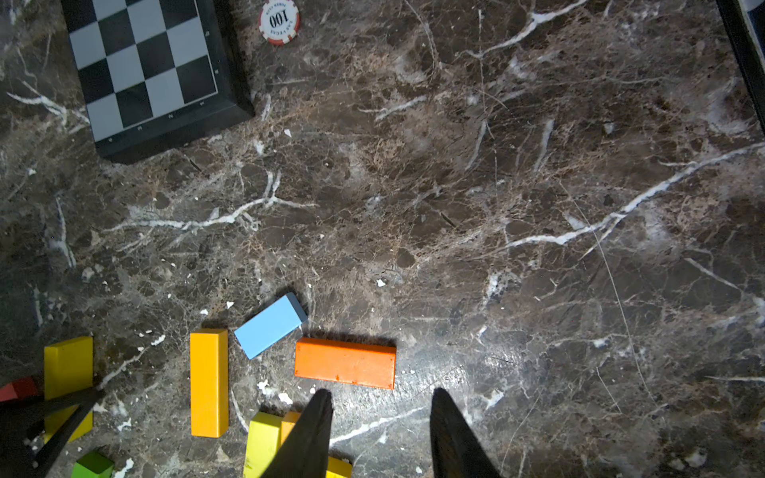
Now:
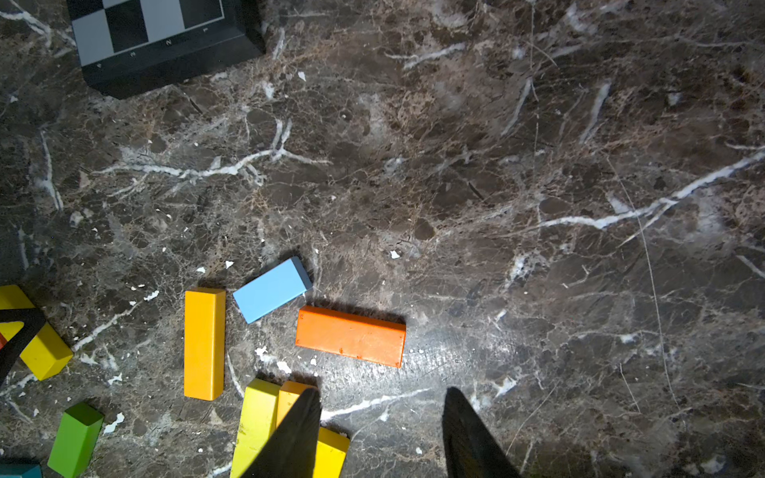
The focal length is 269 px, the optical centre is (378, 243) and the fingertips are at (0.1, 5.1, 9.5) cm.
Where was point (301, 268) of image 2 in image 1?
[296, 302]
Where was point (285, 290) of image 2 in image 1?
[282, 324]
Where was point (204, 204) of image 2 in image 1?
[205, 251]
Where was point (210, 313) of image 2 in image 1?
[214, 352]
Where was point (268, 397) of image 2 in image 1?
[272, 429]
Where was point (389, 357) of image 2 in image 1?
[382, 379]
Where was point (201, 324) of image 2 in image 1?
[205, 363]
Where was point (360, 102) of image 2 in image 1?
[340, 151]
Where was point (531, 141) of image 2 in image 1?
[492, 173]
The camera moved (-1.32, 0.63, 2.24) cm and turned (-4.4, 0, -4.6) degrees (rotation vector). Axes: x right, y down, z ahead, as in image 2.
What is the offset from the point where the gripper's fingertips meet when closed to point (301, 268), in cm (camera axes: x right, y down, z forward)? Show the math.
Match in image 1: (296, 302)
Lens distortion: small
Without the rotation = (296, 302) rotated by (4.4, 0, 4.6) degrees = (293, 274)
Shift in x = 293 - 301 = -8 px, too small to triangulate
Depth ~ 22.7 cm
Right of the camera ~ -6.5 cm
Down from the camera ~ 1.9 cm
From the fingertips = (right, down, depth) - fingertips = (-6.5, 1.9, 22.7) - (0.1, 5.1, 9.5) = (-6.6, -3.2, 13.2) cm
Between the fingers? no
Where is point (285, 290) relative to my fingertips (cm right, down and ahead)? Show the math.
Match in image 1: (282, 324)
Lens distortion: small
Without the rotation = (282, 324) rotated by (4.4, 0, 4.6) degrees = (279, 294)
Shift in x = 279 - 285 = -6 px, too small to triangulate
Depth ~ 22.1 cm
Right of the camera ~ -7.7 cm
Down from the camera ~ 3.6 cm
From the fingertips = (right, down, depth) - fingertips = (-7.7, 3.6, 22.1) - (0.1, 5.1, 9.5) = (-7.8, -1.5, 12.6) cm
Between the fingers? no
